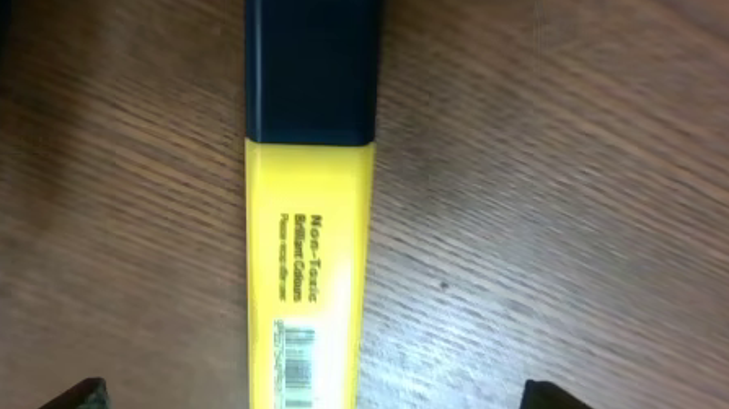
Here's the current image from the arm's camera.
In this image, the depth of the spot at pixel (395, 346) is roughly 13.4 cm.
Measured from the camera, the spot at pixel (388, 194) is 11.9 cm away.
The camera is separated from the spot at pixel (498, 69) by 11.2 cm.
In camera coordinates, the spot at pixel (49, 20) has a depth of 10.0 cm.
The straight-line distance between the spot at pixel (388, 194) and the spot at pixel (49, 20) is 7.8 cm.
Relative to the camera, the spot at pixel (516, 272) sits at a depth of 12.9 cm.
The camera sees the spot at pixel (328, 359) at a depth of 11.6 cm.
